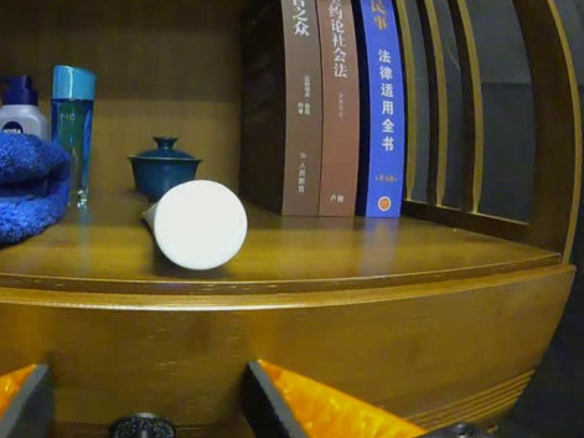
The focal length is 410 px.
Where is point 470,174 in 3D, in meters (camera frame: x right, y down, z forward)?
(0.159, -0.041, 0.327)

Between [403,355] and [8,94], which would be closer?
[403,355]

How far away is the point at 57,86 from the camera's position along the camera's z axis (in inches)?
11.30

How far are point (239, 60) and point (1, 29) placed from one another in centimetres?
30.9

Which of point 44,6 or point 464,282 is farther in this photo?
point 44,6

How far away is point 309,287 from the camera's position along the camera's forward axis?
161 mm

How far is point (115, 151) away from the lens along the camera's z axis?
0.436 metres

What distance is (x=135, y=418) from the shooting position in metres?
0.126

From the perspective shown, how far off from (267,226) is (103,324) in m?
0.177

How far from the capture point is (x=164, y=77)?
443mm

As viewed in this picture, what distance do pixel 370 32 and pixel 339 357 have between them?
33.4 centimetres

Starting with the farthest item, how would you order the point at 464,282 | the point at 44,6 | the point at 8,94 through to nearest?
the point at 44,6 > the point at 8,94 > the point at 464,282

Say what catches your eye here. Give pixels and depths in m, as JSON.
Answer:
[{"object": "teal lidded cup", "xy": [163, 168], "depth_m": 0.351}, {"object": "countertop", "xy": [336, 250], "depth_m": 0.226}, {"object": "white cylinder", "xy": [197, 225], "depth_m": 0.150}, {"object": "small blue-capped bottle", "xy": [19, 108], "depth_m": 0.299}, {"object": "tall teal bottle", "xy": [73, 123], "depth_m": 0.304}]

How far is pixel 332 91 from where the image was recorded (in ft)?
1.163

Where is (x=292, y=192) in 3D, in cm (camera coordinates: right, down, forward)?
(0.1, -2.6, 36.0)

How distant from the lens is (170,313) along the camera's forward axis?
0.422 feet

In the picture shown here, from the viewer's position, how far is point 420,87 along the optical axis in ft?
1.310

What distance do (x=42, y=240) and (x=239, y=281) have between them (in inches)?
4.45
